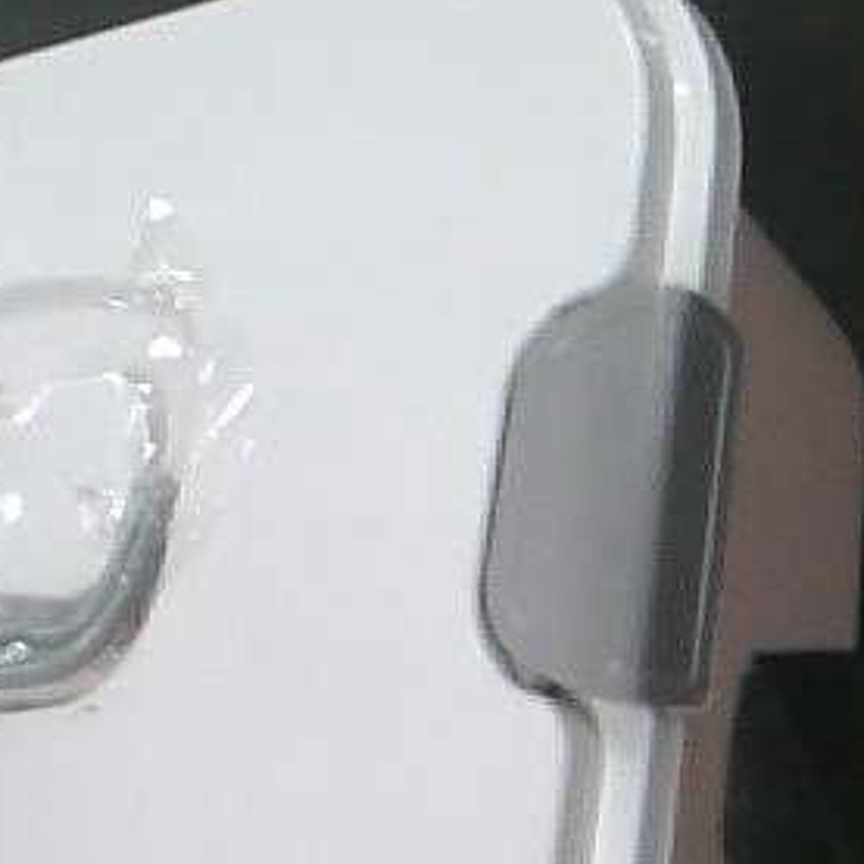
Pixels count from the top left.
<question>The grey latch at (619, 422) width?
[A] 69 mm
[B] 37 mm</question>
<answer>[B] 37 mm</answer>
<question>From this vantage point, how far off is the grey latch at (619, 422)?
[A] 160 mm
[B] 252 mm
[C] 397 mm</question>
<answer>[B] 252 mm</answer>
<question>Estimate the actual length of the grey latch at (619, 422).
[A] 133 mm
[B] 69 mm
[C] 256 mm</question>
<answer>[B] 69 mm</answer>
